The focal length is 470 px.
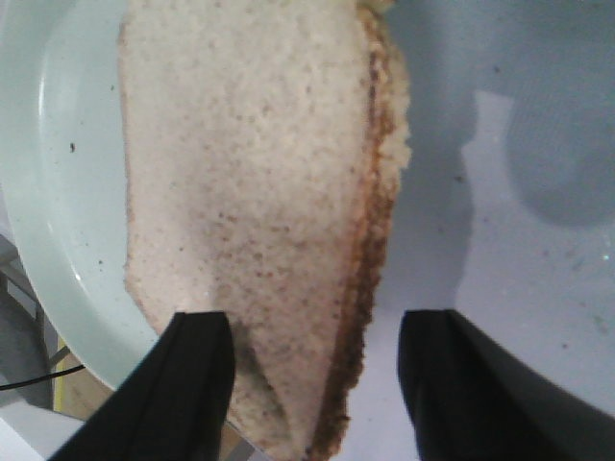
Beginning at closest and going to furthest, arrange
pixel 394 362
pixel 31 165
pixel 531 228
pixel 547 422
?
1. pixel 547 422
2. pixel 531 228
3. pixel 394 362
4. pixel 31 165

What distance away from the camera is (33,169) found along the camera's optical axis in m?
0.239

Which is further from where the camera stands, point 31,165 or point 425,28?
point 31,165

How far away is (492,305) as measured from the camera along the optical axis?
12.9 centimetres

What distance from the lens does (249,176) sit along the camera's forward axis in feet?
0.397

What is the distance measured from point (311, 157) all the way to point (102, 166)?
14.5 cm

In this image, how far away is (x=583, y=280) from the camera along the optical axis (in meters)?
0.116

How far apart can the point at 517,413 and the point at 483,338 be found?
0.079 feet

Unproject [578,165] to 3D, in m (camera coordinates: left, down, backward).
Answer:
(-0.065, -0.013, -0.113)

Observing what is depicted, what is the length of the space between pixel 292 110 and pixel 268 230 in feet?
0.098

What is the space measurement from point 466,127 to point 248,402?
3.70 inches

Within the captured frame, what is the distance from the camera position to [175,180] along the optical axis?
145 millimetres

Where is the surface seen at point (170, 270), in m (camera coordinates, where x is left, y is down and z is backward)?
(0.043, 0.017, -0.154)

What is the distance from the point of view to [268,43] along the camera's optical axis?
112 millimetres

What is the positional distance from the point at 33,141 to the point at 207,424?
20.0cm

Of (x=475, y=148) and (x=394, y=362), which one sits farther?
(x=394, y=362)

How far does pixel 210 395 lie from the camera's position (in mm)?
100

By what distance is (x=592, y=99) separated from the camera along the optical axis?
0.110 meters

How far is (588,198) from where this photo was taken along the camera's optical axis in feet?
0.370

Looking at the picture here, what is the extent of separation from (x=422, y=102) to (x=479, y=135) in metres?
0.019

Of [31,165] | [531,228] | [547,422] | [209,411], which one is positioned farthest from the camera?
[31,165]

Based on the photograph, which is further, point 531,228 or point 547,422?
point 531,228

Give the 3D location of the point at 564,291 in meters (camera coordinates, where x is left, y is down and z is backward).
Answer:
(-0.065, 0.018, -0.118)
